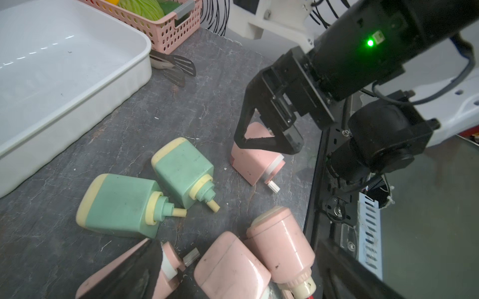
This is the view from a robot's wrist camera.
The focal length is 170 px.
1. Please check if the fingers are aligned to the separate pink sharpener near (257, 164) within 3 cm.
no
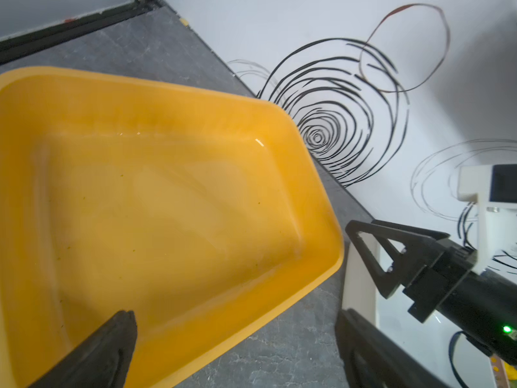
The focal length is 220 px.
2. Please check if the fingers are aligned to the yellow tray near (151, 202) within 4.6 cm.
no
